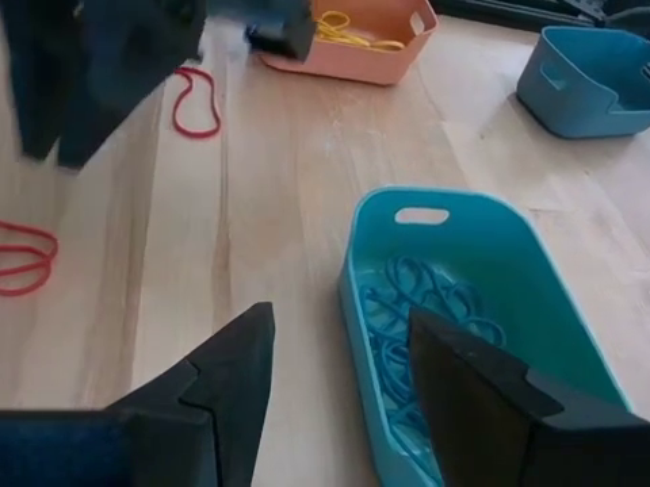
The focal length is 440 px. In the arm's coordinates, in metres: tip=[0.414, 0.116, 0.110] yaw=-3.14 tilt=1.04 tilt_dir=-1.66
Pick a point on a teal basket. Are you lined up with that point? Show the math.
Teal basket: at (477, 248)
Where the gripper would land if lowered straight down: (282, 446)
Gap right in the picture ≈ 0.110 m
Gap up in the picture ≈ 0.109 m
Picture right, in the arm's axes = (cos(yaw), sin(yaw)) = (cos(-3.14), sin(-3.14)) = (-1.000, -0.002)
Picture up, in the arm's axes = (-sin(yaw), cos(yaw)) = (0.002, -1.000)
Move = gap right · picture right + gap up · picture up = 0.110 · (-1.000, -0.002) + 0.109 · (0.002, -1.000) = (-0.110, -0.109) m
New position = tip + move = (0.414, 0.116) + (-0.110, -0.109) = (0.304, 0.007) m
Length of the move = √((-0.110)² + (-0.109)²) = 0.155 m
Lined up (within 0.02 m)? 0.155 ≥ 0.02, so no
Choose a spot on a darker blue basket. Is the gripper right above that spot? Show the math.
Darker blue basket: at (578, 99)
Where the gripper would land if lowered straight down: (282, 446)
Gap right in the picture ≈ 0.249 m
Gap up in the picture ≈ 0.289 m
Picture right, in the arm's axes = (cos(yaw), sin(yaw)) = (cos(-3.14), sin(-3.14)) = (-1.000, -0.002)
Picture up, in the arm's axes = (-sin(yaw), cos(yaw)) = (0.002, -1.000)
Move = gap right · picture right + gap up · picture up = 0.249 · (-1.000, -0.002) + 0.289 · (0.002, -1.000) = (-0.248, -0.289) m
New position = tip + move = (0.414, 0.116) + (-0.248, -0.289) = (0.166, -0.173) m
Length of the move = √((-0.248)² + (-0.289)²) = 0.381 m
Lined up (within 0.02 m)? 0.381 ≥ 0.02, so no
